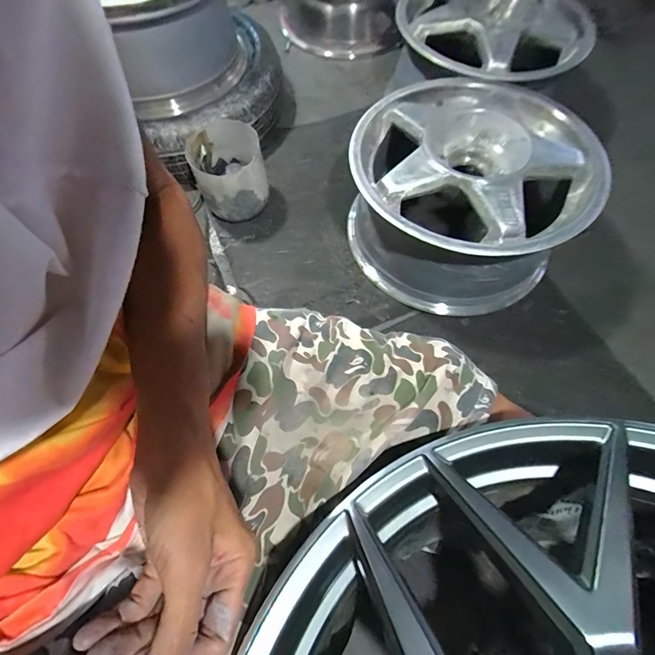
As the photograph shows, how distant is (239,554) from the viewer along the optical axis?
0.23 m

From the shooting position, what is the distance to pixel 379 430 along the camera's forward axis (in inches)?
15.69

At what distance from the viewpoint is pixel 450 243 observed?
0.56 m

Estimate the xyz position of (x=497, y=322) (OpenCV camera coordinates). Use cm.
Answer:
(33.1, -1.0, 71.1)

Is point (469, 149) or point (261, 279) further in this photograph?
point (261, 279)

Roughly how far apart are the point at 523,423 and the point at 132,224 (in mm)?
386

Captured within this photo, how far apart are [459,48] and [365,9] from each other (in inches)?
17.91

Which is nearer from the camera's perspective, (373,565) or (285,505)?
(373,565)

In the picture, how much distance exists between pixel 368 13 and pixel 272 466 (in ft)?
4.32

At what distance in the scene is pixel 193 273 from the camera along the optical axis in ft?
0.99

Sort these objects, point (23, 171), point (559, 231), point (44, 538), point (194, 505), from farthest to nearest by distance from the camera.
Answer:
point (559, 231)
point (44, 538)
point (194, 505)
point (23, 171)

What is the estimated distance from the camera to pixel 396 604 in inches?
11.65

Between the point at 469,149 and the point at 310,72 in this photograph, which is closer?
the point at 469,149

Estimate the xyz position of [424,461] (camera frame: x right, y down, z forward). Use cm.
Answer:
(9.7, 13.4, 36.4)

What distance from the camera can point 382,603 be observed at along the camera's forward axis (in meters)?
0.30

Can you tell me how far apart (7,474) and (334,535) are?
0.835 ft

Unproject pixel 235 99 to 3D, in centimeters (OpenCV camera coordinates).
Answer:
(-20.7, -51.3, 81.8)

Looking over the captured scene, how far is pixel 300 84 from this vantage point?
1.17 m

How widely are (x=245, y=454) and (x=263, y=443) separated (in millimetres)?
42

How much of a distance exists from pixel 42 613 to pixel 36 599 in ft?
0.04

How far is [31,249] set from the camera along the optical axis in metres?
0.18

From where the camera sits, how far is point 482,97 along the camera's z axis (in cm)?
74.1

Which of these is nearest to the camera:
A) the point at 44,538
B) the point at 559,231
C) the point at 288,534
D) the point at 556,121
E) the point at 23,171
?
the point at 23,171
